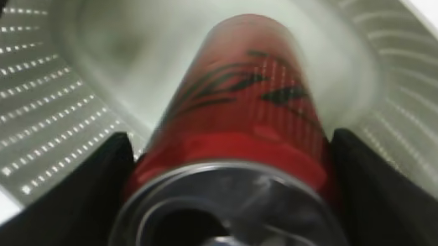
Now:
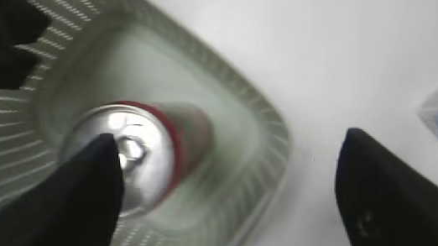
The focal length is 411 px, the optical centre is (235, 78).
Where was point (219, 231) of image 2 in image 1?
hidden
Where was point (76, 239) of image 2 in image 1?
on the gripper
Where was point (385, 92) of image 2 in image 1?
out of view
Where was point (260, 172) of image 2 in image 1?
hidden
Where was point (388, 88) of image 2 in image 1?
out of view
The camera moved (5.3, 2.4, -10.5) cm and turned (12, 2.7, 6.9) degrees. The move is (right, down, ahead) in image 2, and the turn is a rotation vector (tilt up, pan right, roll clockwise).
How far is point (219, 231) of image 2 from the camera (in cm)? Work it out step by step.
In image 1: hidden, so can't triangulate
Depth ≈ 37.4 cm
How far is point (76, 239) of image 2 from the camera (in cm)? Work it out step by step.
In image 1: it moves with the camera, so can't triangulate
Depth ≈ 8.9 cm
